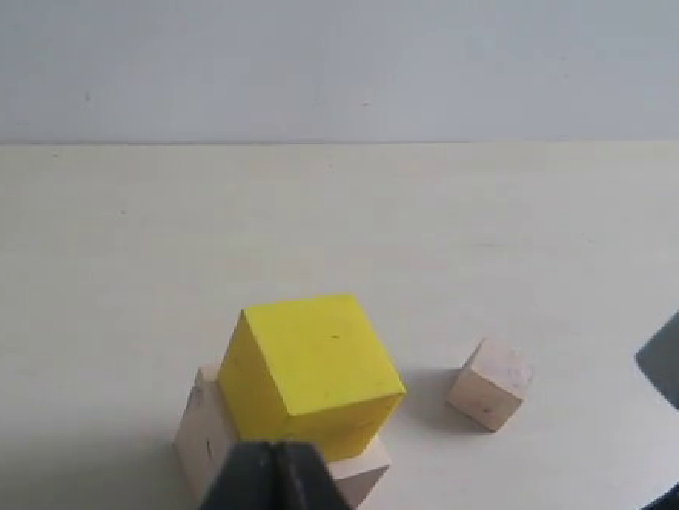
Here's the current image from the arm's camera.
(1) From the camera, how far is the top cube near (308,370)? Tell me briefly.
Solution: Around 0.336m.
(2) Could you work out the distance between the top cube near (308,370) and the tiny pale wooden cube near (487,392)? Tell me briefly.
Solution: Roughly 0.216m in a straight line.
(3) What would you say the width of the tiny pale wooden cube near (487,392) is? Tell me briefly.
Solution: Best guess: 0.044m.
(4) I need the width of the top cube near (308,370). Tell me briefly.
Solution: Maybe 0.087m.
